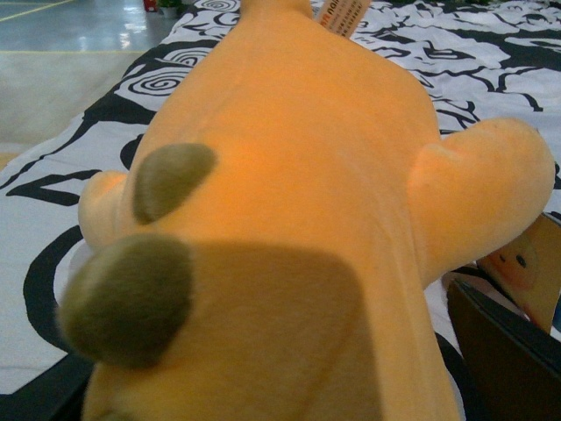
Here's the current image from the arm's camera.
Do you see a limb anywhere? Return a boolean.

true

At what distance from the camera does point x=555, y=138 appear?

About 33.4 centimeters.

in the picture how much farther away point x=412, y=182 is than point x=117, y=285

by 4.5 centimeters

